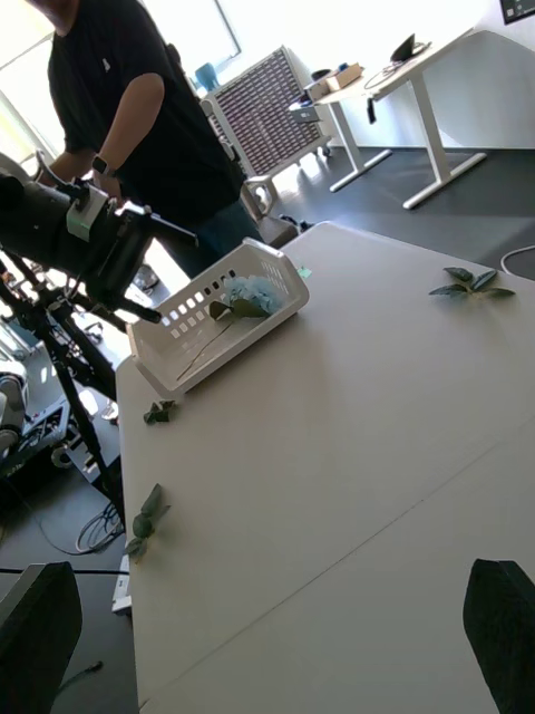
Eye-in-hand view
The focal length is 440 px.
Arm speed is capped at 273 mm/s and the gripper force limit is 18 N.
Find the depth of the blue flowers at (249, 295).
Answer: Approximately 92.2 centimetres
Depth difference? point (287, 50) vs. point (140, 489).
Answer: Approximately 331.6 centimetres
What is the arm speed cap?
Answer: The arm speed is capped at 273 mm/s.
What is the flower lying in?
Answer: A white plastic basket.
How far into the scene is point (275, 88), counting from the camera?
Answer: Approximately 423.6 centimetres
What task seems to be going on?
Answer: The robot seems to be clearing plant pieces from the table into a container.
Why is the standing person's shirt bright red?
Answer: It isn't red; it's black.
